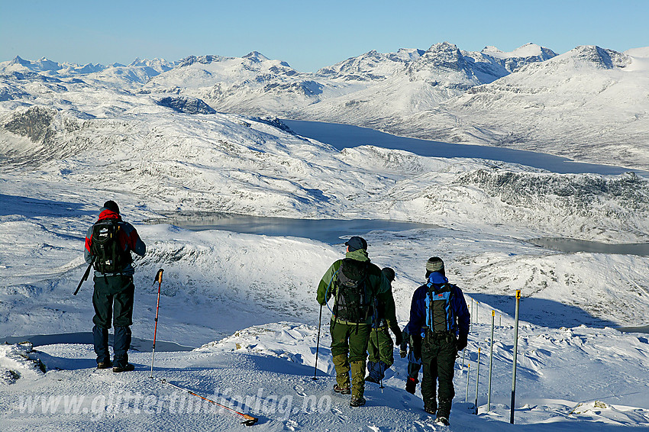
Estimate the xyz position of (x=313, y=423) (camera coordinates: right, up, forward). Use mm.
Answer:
(-165, -3092, 7281)

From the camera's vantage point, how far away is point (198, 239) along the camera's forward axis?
170 feet

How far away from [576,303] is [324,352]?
37107mm

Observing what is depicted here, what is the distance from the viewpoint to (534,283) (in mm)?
51406

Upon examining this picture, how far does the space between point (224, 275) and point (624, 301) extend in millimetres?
39651

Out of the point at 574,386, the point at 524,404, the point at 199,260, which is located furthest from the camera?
the point at 199,260

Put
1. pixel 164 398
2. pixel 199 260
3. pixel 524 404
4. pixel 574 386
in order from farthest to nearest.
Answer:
pixel 199 260
pixel 574 386
pixel 524 404
pixel 164 398

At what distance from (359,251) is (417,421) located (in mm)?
2937

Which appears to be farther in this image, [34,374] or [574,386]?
[574,386]

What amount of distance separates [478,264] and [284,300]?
27804mm

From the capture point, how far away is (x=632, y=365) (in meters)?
23.9

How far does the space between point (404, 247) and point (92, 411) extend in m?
67.3

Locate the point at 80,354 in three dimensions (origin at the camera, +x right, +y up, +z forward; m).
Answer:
(-5.50, -3.12, 11.04)

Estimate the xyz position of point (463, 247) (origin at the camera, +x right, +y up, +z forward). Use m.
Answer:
(20.40, -4.66, 72.12)

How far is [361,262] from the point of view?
7910mm

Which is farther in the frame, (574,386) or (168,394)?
(574,386)

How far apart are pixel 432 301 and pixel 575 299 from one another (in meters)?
47.3

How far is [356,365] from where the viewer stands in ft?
26.7

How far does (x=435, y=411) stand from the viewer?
8664mm

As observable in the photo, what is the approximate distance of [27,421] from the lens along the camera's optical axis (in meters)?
6.64

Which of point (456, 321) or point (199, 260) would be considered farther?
point (199, 260)

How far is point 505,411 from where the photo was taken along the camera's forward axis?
13.7m

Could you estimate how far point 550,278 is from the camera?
51531mm
